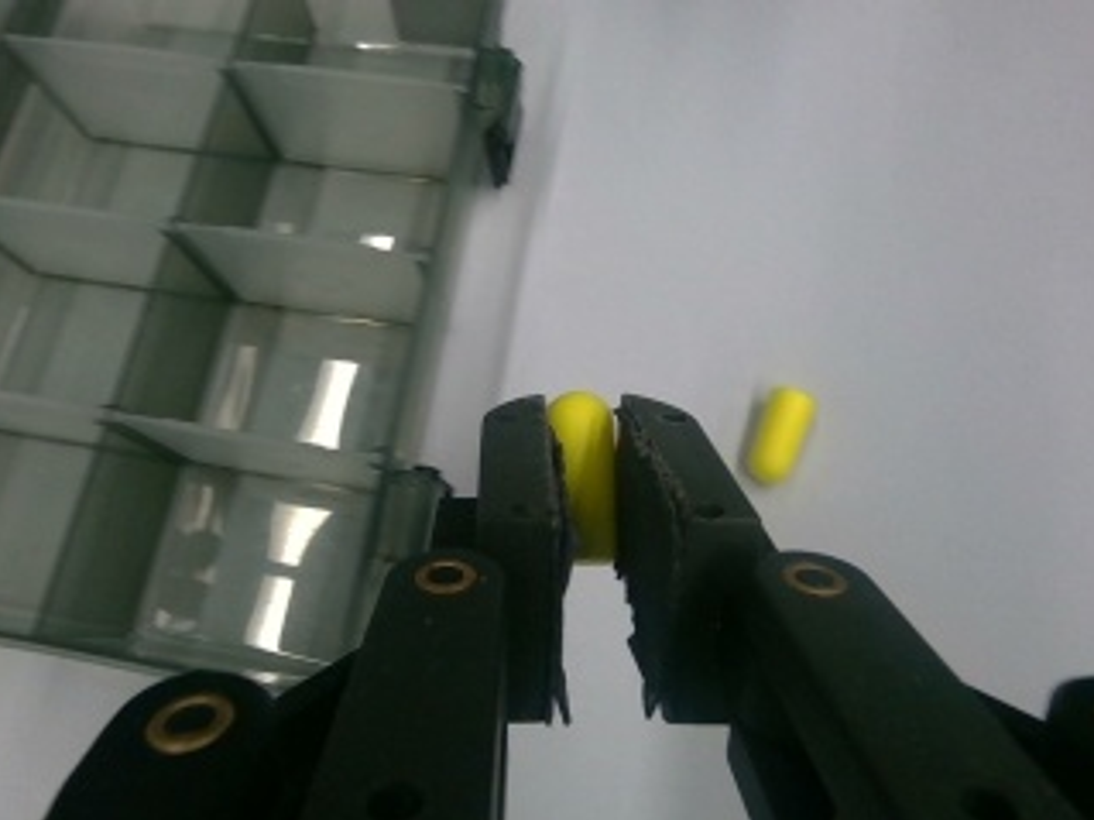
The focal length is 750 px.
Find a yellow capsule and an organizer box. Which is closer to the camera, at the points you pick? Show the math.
Yellow capsule: at (581, 471), depth: about 9.2 cm
Organizer box: at (135, 344), depth: about 17.2 cm
Compare the depths: 9.2 < 17.2
Answer: yellow capsule
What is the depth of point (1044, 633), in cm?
18.9
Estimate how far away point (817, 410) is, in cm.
20.6
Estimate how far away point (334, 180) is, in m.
0.229
